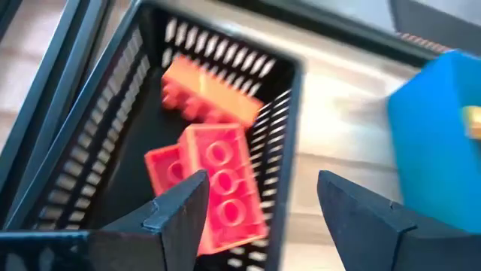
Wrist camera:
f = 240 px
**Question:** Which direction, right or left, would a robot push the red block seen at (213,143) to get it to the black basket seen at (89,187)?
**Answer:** Left

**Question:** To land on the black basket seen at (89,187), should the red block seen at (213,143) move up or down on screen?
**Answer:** Down

